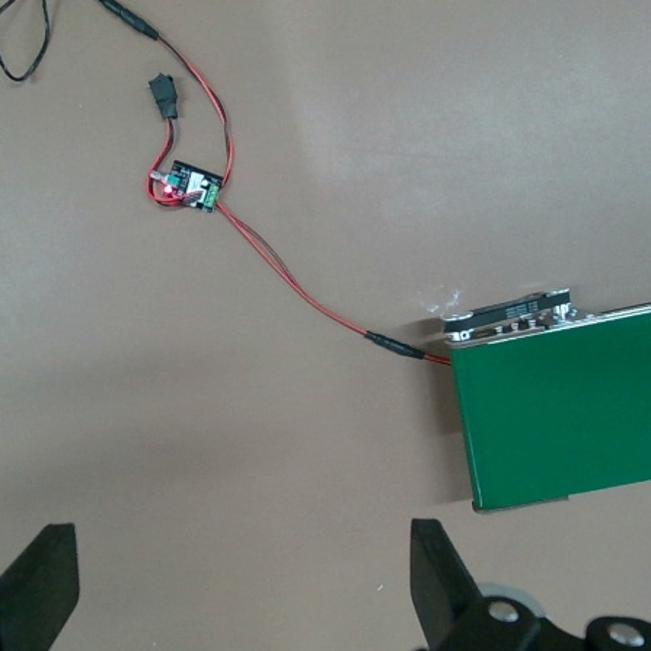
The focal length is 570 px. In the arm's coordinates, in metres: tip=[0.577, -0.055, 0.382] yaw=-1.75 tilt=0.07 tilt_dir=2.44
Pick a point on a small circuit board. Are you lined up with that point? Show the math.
Small circuit board: pixel (188, 182)
Going straight down, the gripper lands at: (285, 326)
Error right in the image ≈ -0.088 m
Error up in the image ≈ 0.138 m
Image right, in the arm's axes = (cos(yaw), sin(yaw)) = (cos(-1.75), sin(-1.75)) = (-0.178, -0.984)
Image up, in the arm's axes = (-sin(yaw), cos(yaw)) = (0.984, -0.178)
Move = error right × image right + error up × image up = -0.088 × (-0.178, -0.984) + 0.138 × (0.984, -0.178) = (0.151, 0.062) m
New position = tip + move = (0.577, -0.055) + (0.151, 0.062) = (0.728, 0.007) m
Distance to move = √(0.151² + 0.062²) = 0.163 m
Lined up (within 0.02 m)? 0.163 ≥ 0.02, so no
